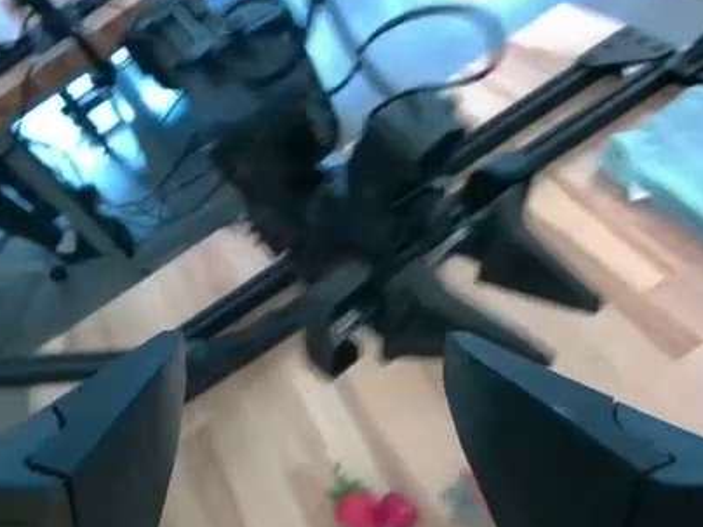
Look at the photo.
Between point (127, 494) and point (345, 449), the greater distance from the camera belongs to point (345, 449).
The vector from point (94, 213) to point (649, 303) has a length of 1.572 m.
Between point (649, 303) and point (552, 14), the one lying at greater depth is point (552, 14).
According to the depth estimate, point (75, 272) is 1.819 m from the camera.
